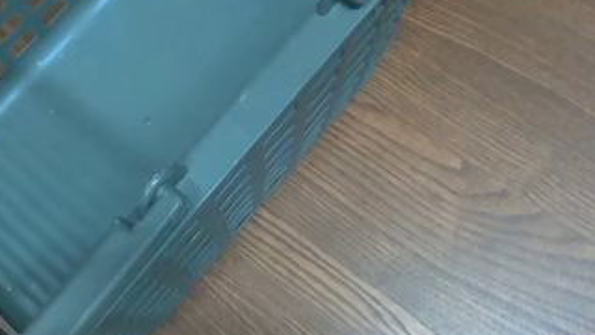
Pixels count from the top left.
Tell me if point x=480, y=82 is nearer to the camera than 69 centimetres. Answer yes or no.

Yes

camera to point x=277, y=213 distance pls
Give it in centimeters.

47.8

Please give distance of point x=292, y=26 from point x=404, y=224. Give it in centimeters.

18.5

How much farther off is point x=292, y=26 than point x=240, y=146? Give it in centimeters.

30.1

If you measured straight from point x=480, y=82 to point x=411, y=196 with a ruler, what would you get? Give it in centimeters.

11.2

What's the 3D distance point x=357, y=235 to point x=240, y=146? Give it in centimeters.

28.0

